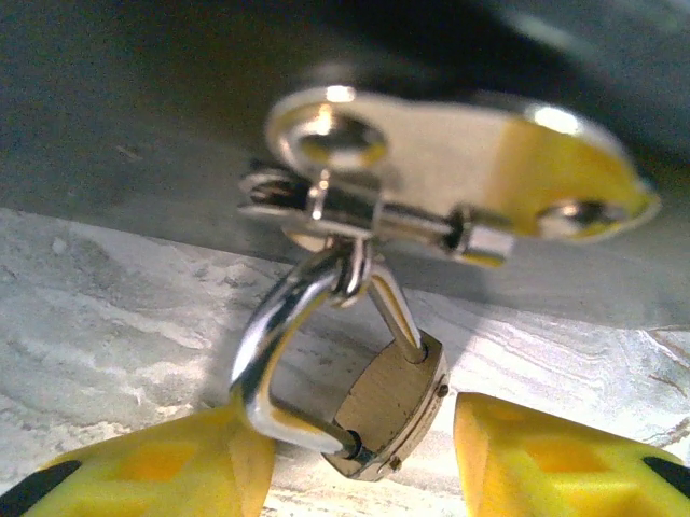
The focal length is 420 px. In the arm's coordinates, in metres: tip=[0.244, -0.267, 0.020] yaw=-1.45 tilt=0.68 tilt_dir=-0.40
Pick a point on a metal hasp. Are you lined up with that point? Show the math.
Metal hasp: at (353, 261)
Going straight down, the gripper lands at: (356, 418)
Error right in the picture ≈ -0.014 m
Error up in the picture ≈ 0.030 m
Picture right, in the arm's axes = (cos(yaw), sin(yaw)) = (cos(-1.45), sin(-1.45)) = (0.121, -0.993)
Picture up, in the arm's axes = (-sin(yaw), cos(yaw)) = (0.993, 0.121)
Move = error right × picture right + error up × picture up = -0.014 × (0.121, -0.993) + 0.030 × (0.993, 0.121) = (0.028, 0.018) m
Goal = tip + move = (0.244, -0.267) + (0.028, 0.018) = (0.272, -0.249) m
Distance to move = √(0.028² + 0.018²) = 0.033 m
Lined up (within 0.02 m)? 0.033 ≥ 0.02, so no
